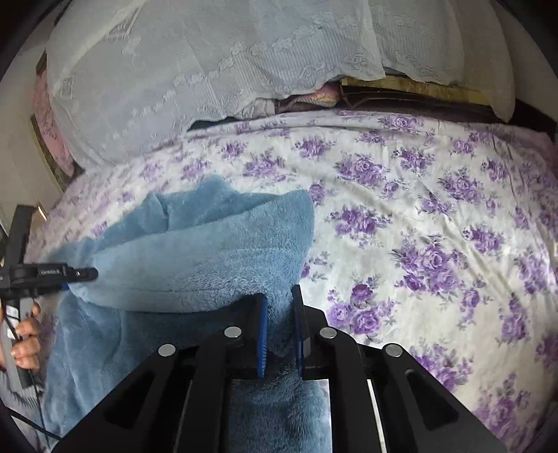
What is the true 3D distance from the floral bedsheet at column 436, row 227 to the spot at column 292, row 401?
20.6 centimeters
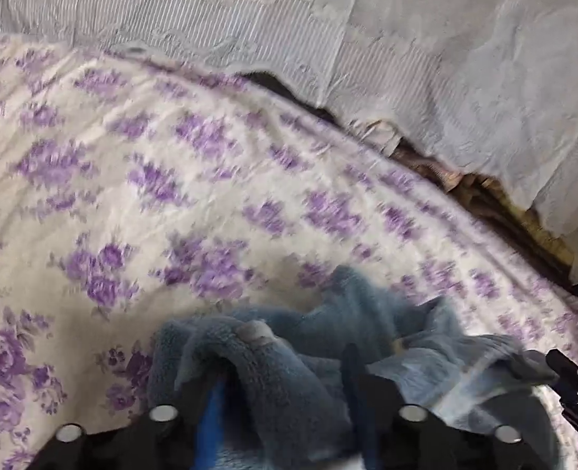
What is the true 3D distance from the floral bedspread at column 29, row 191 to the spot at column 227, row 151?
20.3 centimeters
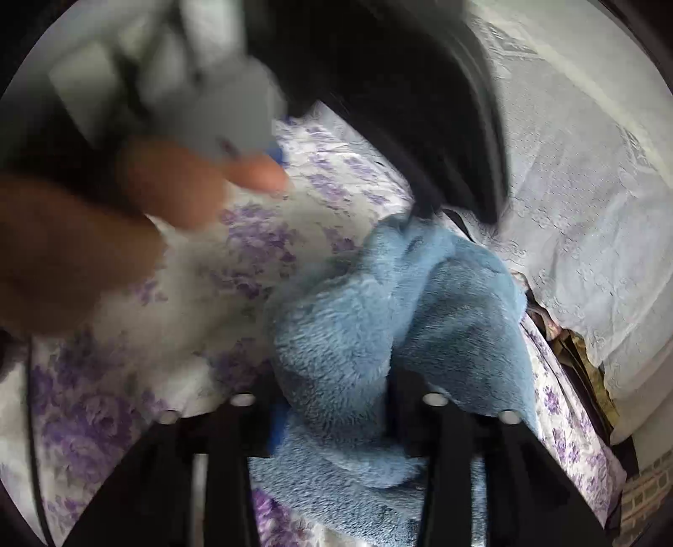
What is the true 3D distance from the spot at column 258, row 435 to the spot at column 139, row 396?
6.8 centimeters
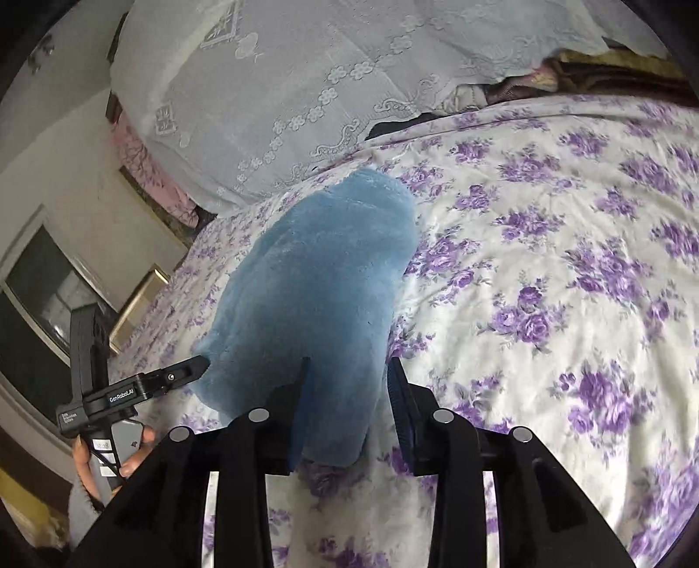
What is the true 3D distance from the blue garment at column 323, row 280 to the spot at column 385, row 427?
10.5 centimeters
